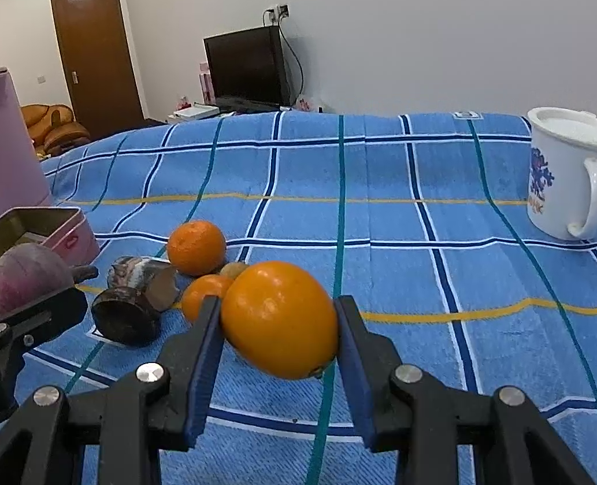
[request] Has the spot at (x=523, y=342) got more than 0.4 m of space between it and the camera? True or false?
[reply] False
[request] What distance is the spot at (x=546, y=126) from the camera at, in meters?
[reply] About 0.229 m.
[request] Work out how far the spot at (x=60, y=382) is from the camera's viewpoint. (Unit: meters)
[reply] 0.182 m, roughly.
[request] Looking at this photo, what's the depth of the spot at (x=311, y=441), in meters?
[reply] It's roughly 0.153 m from the lens.
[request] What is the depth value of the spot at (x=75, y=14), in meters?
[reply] The depth is 2.993 m.
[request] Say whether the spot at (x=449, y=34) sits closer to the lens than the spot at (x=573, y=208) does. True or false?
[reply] False
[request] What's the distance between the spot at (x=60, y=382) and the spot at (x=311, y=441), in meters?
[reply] ~0.163 m
